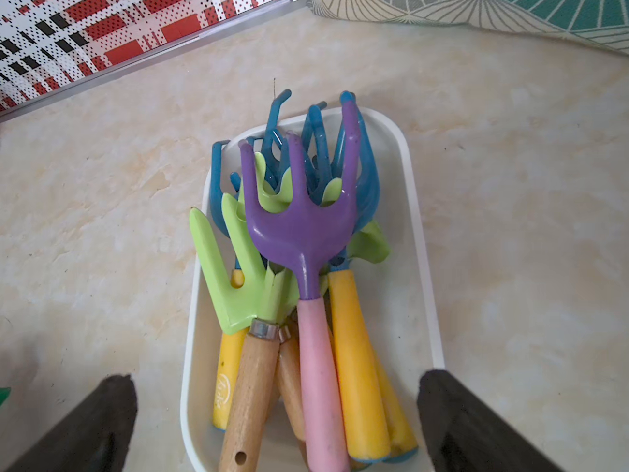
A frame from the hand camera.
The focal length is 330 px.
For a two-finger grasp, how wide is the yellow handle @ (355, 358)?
The true width of the yellow handle @ (355, 358) is 2.4cm.
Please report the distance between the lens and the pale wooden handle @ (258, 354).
Measured from the camera, the pale wooden handle @ (258, 354) is 20.3cm away.
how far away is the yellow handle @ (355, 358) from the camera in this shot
The camera is separated from the yellow handle @ (355, 358) by 19.9cm.
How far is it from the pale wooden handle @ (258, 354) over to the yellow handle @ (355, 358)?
The segment joining the pale wooden handle @ (258, 354) and the yellow handle @ (355, 358) has a length of 5.9cm.
